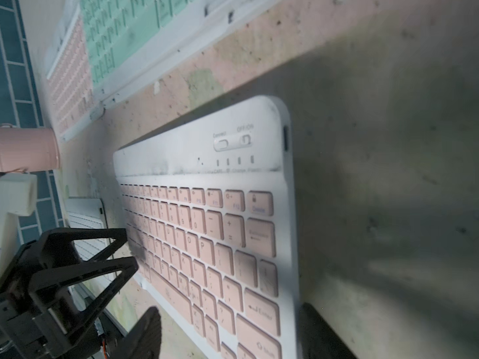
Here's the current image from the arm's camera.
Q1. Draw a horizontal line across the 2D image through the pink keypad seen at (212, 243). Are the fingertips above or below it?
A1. Below.

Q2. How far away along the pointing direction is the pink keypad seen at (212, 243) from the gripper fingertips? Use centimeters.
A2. ~4.3 cm.

